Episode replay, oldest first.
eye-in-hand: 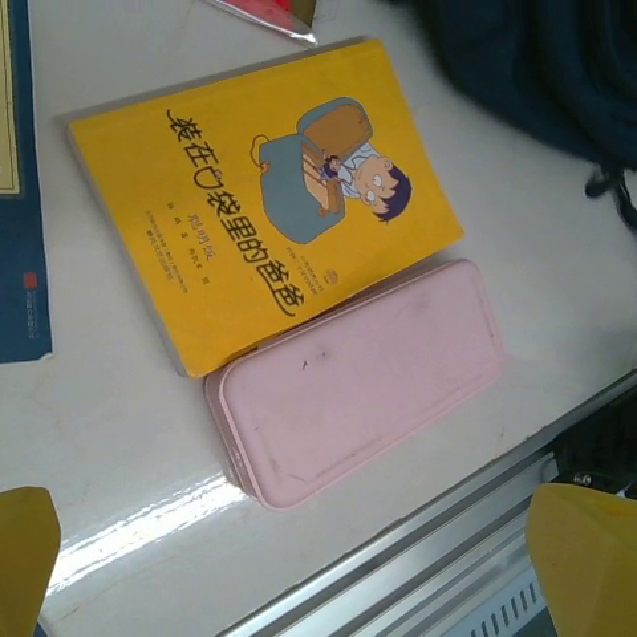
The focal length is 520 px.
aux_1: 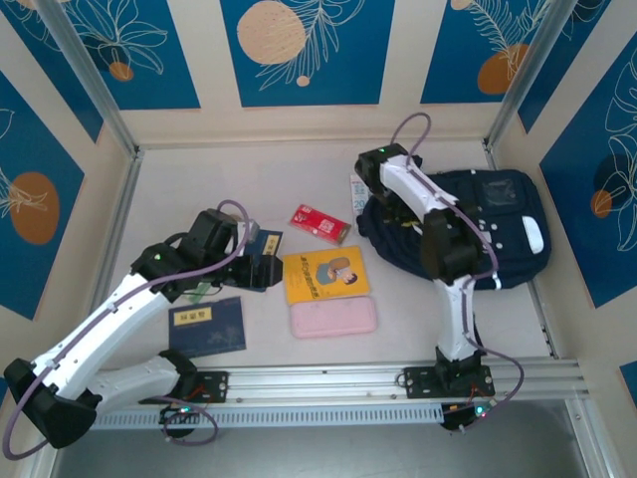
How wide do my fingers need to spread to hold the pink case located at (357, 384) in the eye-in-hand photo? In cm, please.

Around 9.1 centimeters

